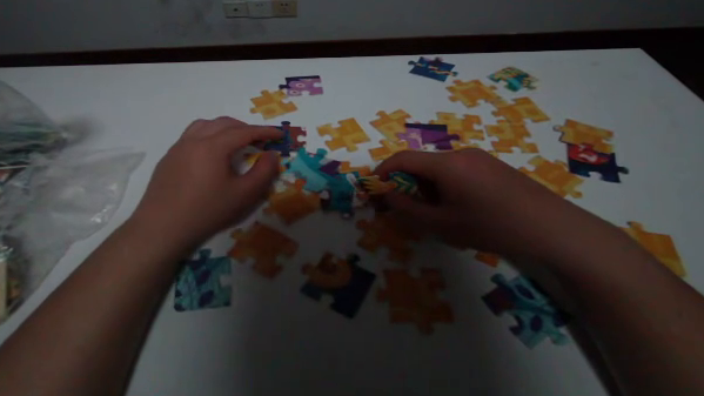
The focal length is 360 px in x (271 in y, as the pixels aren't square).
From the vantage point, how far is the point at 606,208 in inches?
15.24

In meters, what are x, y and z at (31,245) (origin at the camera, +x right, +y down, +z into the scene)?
(-0.285, 0.059, 0.319)

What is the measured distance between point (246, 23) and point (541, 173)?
113.7cm

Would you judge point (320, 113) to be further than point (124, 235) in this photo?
Yes

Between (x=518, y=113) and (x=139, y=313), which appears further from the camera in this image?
(x=518, y=113)

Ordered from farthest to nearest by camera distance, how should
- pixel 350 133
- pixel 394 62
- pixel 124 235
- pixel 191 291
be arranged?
pixel 394 62, pixel 350 133, pixel 191 291, pixel 124 235

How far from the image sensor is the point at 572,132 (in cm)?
41.9

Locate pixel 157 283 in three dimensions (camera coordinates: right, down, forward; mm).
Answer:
(-142, 81, 284)

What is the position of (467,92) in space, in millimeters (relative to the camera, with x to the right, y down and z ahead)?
(142, -166, 437)

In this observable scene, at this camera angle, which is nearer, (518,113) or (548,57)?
(518,113)

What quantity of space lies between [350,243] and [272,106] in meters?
0.21

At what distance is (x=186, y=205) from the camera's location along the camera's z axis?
0.872 ft

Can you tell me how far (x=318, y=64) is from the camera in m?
0.44

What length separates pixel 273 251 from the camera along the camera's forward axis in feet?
1.11

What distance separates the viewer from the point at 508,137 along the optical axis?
1.347 ft

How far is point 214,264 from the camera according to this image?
0.33 m

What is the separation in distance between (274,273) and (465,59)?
1.327 feet

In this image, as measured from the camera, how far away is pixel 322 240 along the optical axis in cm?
34.7

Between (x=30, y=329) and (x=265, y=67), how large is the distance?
38.7 centimetres

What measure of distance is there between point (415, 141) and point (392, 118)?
4.5cm

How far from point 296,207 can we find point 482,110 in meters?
0.26

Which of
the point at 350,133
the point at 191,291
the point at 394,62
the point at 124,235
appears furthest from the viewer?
the point at 394,62

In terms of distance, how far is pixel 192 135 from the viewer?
28.8cm
